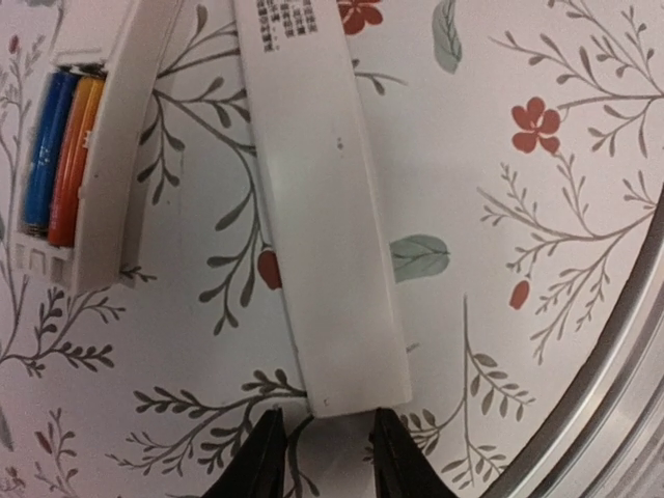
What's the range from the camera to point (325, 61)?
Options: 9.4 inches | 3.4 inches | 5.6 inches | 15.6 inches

3.4 inches

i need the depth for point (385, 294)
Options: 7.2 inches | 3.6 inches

3.6 inches

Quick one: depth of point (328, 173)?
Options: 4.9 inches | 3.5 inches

3.5 inches

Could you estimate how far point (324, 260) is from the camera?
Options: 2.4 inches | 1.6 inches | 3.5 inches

3.5 inches

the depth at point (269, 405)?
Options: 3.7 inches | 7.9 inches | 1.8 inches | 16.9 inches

3.7 inches

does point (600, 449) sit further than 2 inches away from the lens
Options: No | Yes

Yes

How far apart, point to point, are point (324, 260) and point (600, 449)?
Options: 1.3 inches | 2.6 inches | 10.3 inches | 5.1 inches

5.1 inches

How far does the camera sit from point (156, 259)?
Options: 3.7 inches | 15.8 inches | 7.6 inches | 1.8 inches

3.7 inches

